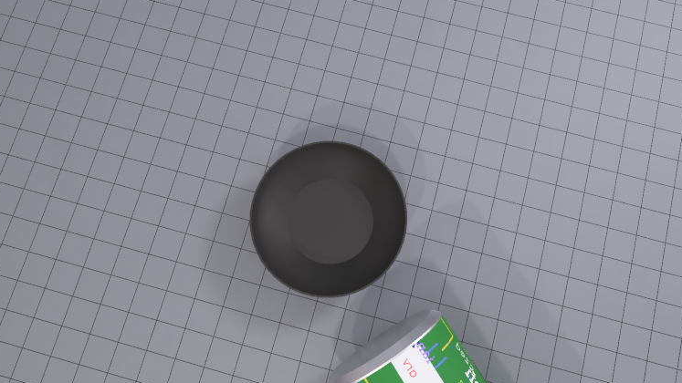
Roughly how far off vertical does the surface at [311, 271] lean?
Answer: 46°
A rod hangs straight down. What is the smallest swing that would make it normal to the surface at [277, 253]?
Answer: 47°
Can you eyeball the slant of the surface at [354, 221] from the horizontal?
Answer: 0°
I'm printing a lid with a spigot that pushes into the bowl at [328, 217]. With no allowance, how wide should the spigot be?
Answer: 0.091 m
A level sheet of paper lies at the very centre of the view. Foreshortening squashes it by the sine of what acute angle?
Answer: 80°
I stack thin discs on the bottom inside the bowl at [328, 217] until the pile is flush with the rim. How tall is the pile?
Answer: 0.021 m
